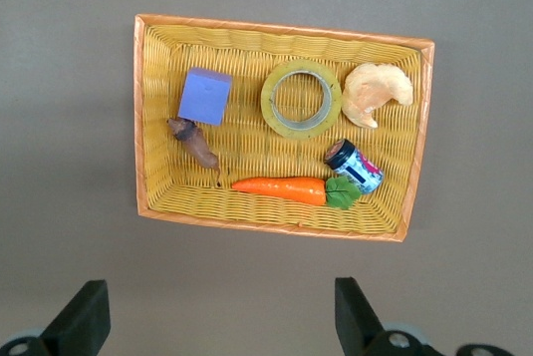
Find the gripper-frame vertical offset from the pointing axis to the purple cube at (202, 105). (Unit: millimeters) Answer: 70 mm up
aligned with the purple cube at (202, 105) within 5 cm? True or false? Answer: false
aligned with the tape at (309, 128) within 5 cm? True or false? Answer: false
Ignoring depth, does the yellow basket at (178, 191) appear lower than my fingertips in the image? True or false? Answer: false
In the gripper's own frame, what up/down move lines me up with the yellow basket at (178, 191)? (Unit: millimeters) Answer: 59 mm down
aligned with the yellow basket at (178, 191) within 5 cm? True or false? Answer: false
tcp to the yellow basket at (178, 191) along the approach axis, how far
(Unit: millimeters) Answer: 410 mm
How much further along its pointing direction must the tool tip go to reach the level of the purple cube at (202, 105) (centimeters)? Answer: 36.2 cm
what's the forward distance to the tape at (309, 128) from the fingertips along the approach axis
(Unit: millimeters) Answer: 358 mm
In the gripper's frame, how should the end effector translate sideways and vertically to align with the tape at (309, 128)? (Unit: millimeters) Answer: 95 mm right, 40 mm up
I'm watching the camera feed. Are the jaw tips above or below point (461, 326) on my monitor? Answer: above
